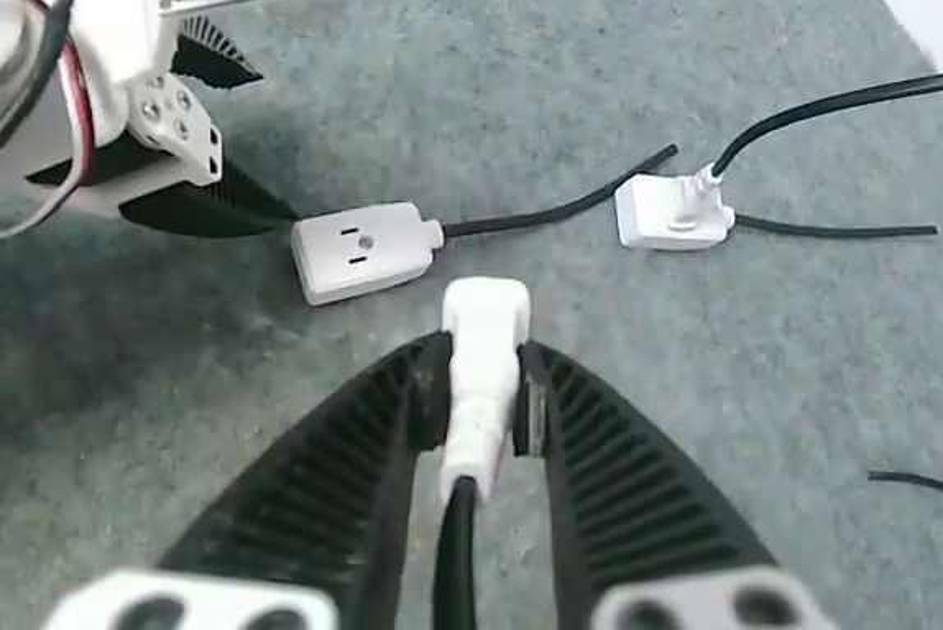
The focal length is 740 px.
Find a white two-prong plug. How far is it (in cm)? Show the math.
Pixel: (677, 214)
Endpoints: (618, 219), (725, 204)
Size in the image = sqrt((725 - 618)^2 + (219 - 204)^2) = 108 px
Actual size ≈ 5.2 cm
Distance = focal length * actual size / size in the image = 740 * 5.2 / 108 = 35.6 cm
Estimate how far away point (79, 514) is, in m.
0.239
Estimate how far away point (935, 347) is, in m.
0.388
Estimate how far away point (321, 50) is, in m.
0.331
